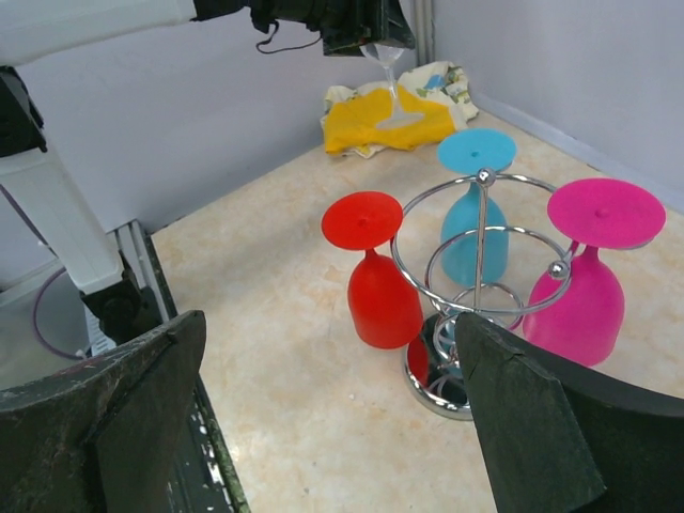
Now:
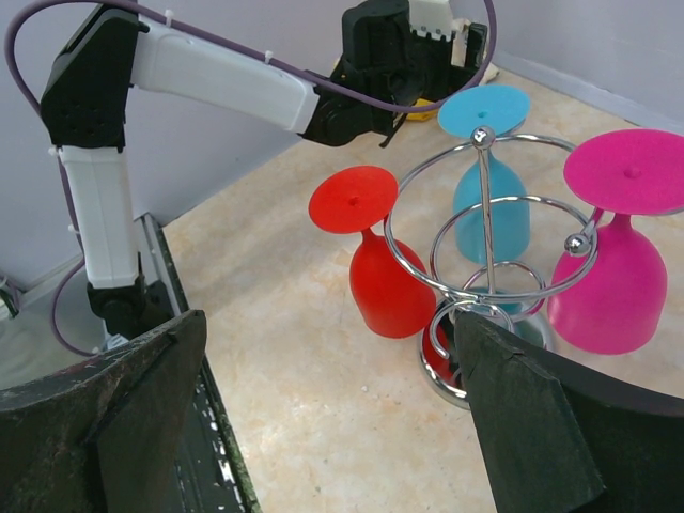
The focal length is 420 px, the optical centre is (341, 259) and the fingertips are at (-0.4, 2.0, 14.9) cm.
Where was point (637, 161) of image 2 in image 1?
[606, 204]
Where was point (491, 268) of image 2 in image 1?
[478, 287]
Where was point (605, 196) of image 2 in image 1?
[581, 231]
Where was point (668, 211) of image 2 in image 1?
[631, 246]
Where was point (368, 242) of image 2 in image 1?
[369, 259]
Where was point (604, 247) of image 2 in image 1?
[576, 274]
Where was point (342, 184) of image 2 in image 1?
[352, 206]
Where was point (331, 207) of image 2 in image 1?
[342, 227]
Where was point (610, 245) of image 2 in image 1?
[581, 272]
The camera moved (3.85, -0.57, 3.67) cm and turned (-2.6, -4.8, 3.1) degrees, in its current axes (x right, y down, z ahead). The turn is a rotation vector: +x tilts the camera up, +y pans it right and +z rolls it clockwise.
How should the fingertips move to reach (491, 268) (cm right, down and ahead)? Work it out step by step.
Same point in image 1: (478, 287)
Lens distortion: small
Corrected for the turn = (478, 287) rotated by (2.6, 4.8, -3.1) degrees = (519, 260)
Disparity in x = 519 - 491 = 28 px
Pixels from centre = 519 - 341 = 178 px
Depth = (focal length * move right - pixels from centre * move ahead) / disparity = (420 * 3.85 - 178 * 3.67) / 28 = (1617 - 653.26) / 28 = 963.74 / 28 = 34.4 cm
Right of the camera = (x - centre x) * depth / focal length = (491 - 341) * 34.4 / 420 = 12.3 cm
Down from the camera = (y - centre y) * depth / focal length = (268 - 259) * 34.4 / 420 = 0.7 cm
Offset = (right, down, depth) - fingertips = (12.3, 0.7, 34.4) - (-0.4, 2.0, 14.9) = (12.7, -1.3, 19.5) cm
Between the fingers? no
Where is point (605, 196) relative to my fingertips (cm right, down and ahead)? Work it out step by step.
Same point in image 1: (581, 231)
Lens distortion: small
Corrected for the turn = (581, 231) rotated by (2.6, 4.8, -3.1) degrees = (629, 195)
Disparity in x = 629 - 605 = 24 px
Pixels from centre = 629 - 341 = 288 px
Depth = (focal length * move right - pixels from centre * move ahead) / disparity = (420 * 3.85 - 288 * 3.67) / 24 = (1617 - 1056.96) / 24 = 560.04 / 24 = 23.3 cm
Right of the camera ≈ 14.8 cm
Down from the camera ≈ -3.6 cm
Offset = (right, down, depth) - fingertips = (14.8, -3.6, 23.3) - (-0.4, 2.0, 14.9) = (15.2, -5.6, 8.4) cm
Between the fingers? no
